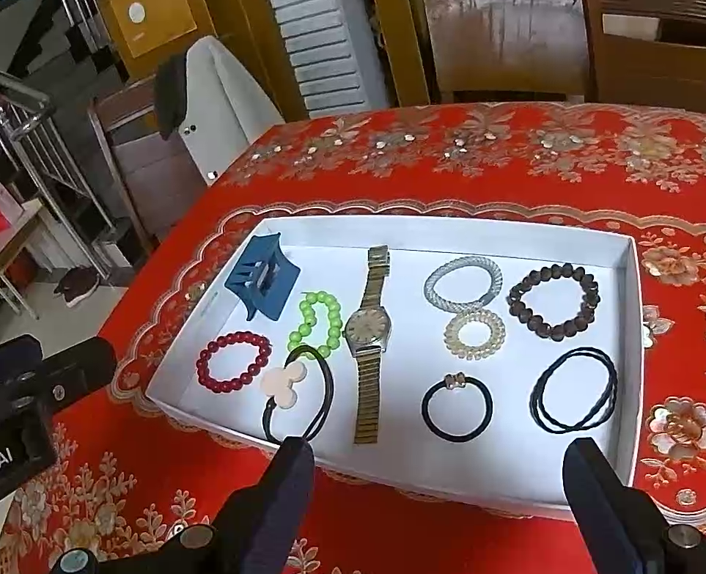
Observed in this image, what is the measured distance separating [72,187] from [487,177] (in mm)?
2281

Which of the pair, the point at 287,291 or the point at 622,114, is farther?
the point at 622,114

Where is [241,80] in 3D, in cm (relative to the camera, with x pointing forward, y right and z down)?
(89.6, -25.6, -44.9)

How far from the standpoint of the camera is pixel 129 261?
7.082ft

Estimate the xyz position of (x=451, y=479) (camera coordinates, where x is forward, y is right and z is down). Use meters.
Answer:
(0.240, 0.055, 0.111)

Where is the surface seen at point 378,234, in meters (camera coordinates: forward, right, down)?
(0.395, 0.022, -0.046)

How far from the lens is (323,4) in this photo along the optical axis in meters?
0.974

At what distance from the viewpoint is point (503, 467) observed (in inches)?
9.23

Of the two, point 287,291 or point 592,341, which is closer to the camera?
point 592,341

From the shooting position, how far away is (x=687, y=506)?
0.581ft

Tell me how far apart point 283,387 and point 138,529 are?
0.162m

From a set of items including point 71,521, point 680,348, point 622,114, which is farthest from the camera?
point 622,114

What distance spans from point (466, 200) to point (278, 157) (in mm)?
312

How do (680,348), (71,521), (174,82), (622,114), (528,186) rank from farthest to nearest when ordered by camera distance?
(174,82), (622,114), (528,186), (71,521), (680,348)

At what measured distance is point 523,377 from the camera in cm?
27.0

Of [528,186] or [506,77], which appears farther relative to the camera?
[506,77]

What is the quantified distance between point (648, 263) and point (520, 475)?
0.206 meters

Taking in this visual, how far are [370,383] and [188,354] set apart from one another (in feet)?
0.538

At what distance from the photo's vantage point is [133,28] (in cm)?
104.5

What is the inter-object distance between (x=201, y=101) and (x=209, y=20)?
0.995 feet

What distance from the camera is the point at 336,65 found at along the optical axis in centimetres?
109.7

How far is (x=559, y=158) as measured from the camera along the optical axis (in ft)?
1.440

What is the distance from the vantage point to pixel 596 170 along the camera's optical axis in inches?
16.04
